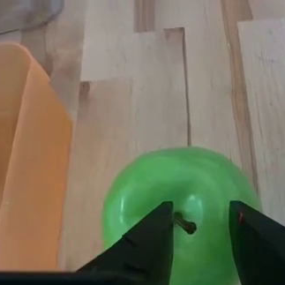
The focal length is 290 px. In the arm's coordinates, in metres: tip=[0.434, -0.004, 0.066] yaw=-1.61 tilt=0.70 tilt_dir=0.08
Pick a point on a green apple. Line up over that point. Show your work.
Green apple: at (197, 188)
Going straight down, the gripper lands at: (203, 214)
Gap right in the picture ~ -0.002 m
Gap up in the picture ~ 0.011 m
Picture right, in the arm's axes = (cos(yaw), sin(yaw)) = (cos(-1.61), sin(-1.61)) = (-0.039, -0.999)
Picture up, in the arm's axes = (-sin(yaw), cos(yaw)) = (0.999, -0.039)
Move = gap right * picture right + gap up * picture up = -0.002 * (-0.039, -0.999) + 0.011 * (0.999, -0.039) = (0.011, 0.002) m
New position = tip + move = (0.434, -0.004) + (0.011, 0.002) = (0.445, -0.002) m
Distance to move = sqrt(0.011**2 + 0.002**2) = 0.011 m
Already lined up (within 0.02 m)? 0.011 < 0.02, so yes
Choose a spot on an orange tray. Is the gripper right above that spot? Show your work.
Orange tray: at (25, 177)
Going straight down, the gripper lands at: (203, 214)
Gap right in the picture ~ -0.093 m
Gap up in the picture ~ 0.023 m
Picture right, in the arm's axes = (cos(yaw), sin(yaw)) = (cos(-1.61), sin(-1.61)) = (-0.039, -0.999)
Picture up, in the arm's axes = (-sin(yaw), cos(yaw)) = (0.999, -0.039)
Move = gap right * picture right + gap up * picture up = -0.093 * (-0.039, -0.999) + 0.023 * (0.999, -0.039) = (0.027, 0.092) m
New position = tip + move = (0.434, -0.004) + (0.027, 0.092) = (0.461, 0.088) m
Distance to move = sqrt(0.027**2 + 0.092**2) = 0.096 m
Lined up (within 0.02 m)? 0.096 >= 0.02, so no
